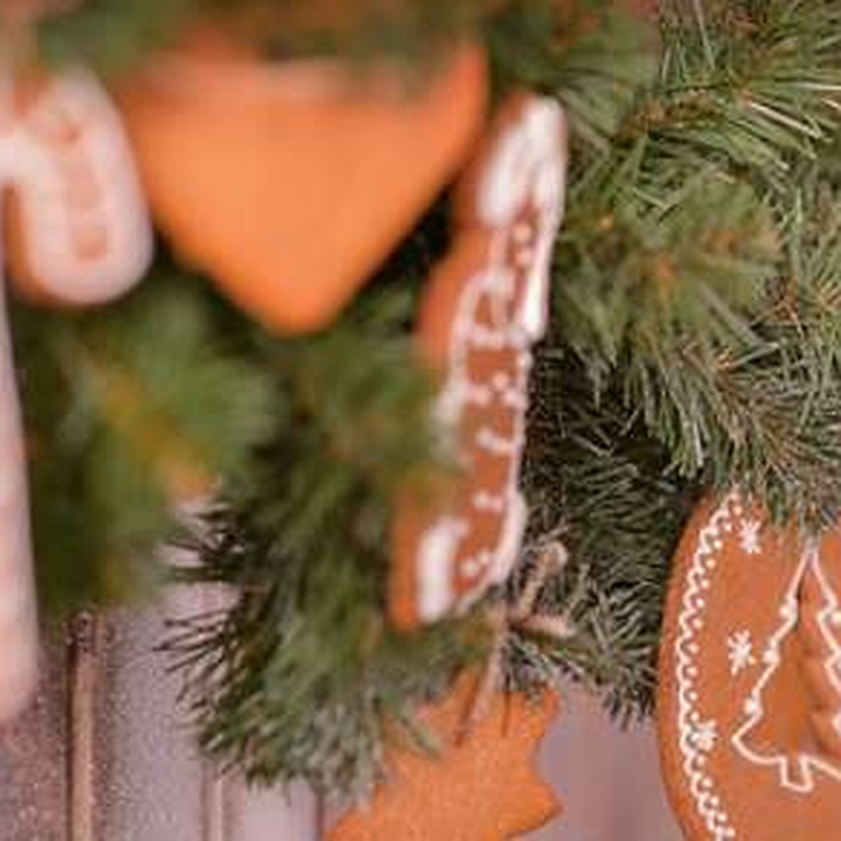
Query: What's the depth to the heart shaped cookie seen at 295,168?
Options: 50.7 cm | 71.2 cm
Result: 50.7 cm
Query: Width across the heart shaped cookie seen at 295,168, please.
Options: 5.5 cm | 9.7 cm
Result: 5.5 cm
